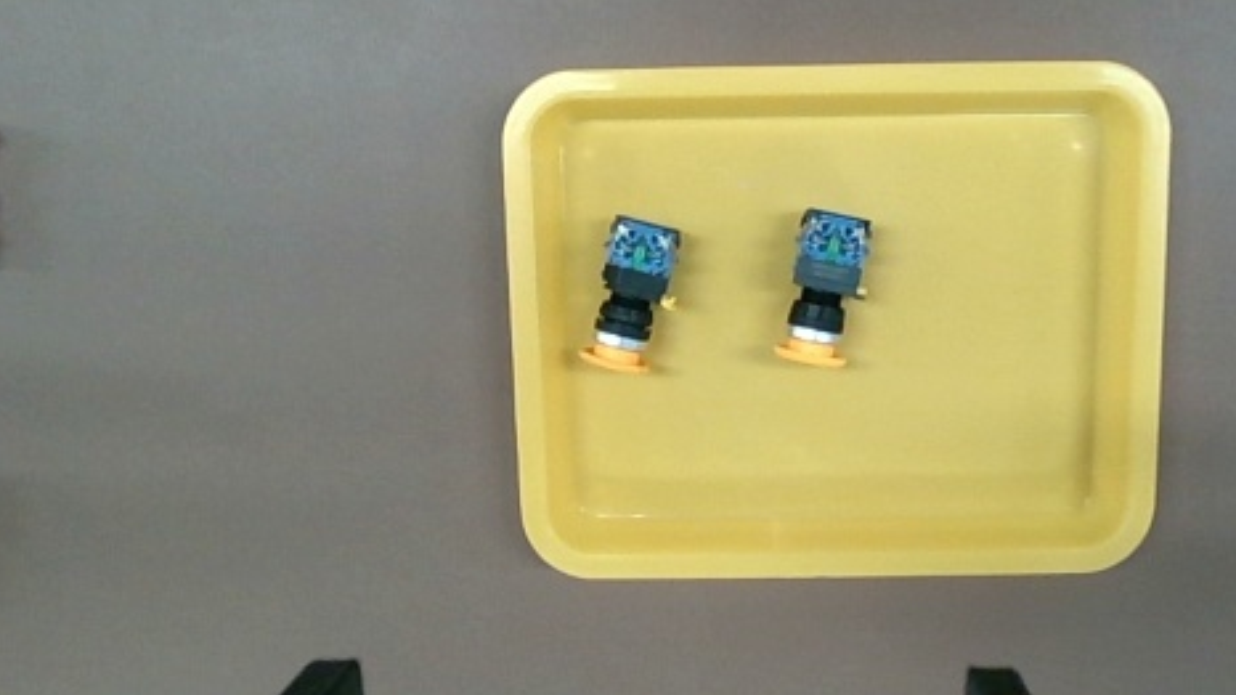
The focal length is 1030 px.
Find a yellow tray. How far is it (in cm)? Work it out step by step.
Position in the image: (982, 441)
Opposite edges: (512, 324), (1159, 316)
Apparent size = sqrt((1159 - 512)^2 + (324 - 316)^2) = 647 px
True size ≈ 32.9 cm
Distance = focal length * true size / apparent size = 1030 * 32.9 / 647 = 52.4 cm
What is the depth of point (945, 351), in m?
0.555
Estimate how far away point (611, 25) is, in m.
0.534
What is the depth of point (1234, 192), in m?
0.539
